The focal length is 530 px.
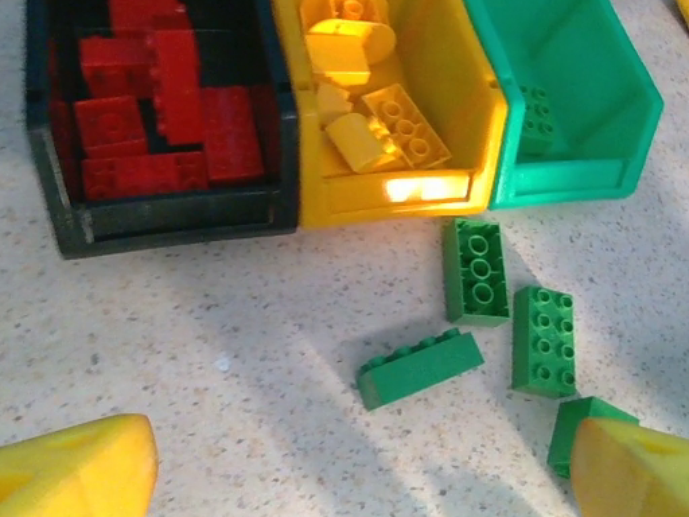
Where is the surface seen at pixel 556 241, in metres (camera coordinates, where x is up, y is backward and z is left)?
(0.012, -0.368, -0.151)

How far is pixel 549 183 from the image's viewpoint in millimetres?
334

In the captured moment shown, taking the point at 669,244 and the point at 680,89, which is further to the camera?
the point at 680,89

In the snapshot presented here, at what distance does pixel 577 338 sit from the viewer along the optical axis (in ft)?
1.122

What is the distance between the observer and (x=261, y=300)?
301 millimetres

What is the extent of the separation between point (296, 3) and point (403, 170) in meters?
0.143

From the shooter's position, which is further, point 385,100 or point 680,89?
point 680,89

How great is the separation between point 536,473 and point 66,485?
0.291 metres

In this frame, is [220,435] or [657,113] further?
[657,113]

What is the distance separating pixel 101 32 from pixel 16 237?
0.456 feet

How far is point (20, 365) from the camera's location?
259 mm

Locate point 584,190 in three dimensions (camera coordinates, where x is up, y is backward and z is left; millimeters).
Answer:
(46, -347, -161)

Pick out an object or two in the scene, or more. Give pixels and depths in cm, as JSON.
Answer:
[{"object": "green bin", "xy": [571, 181], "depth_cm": 34.1}, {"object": "yellow bin", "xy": [381, 194], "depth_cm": 29.8}, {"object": "black bin", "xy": [166, 221], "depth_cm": 26.8}]

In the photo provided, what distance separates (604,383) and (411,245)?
154 millimetres

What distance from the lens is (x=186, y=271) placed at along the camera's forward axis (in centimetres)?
29.7

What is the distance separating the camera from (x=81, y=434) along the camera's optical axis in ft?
0.272

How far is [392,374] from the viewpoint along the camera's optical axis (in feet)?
0.885

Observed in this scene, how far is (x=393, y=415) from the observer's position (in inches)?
11.56
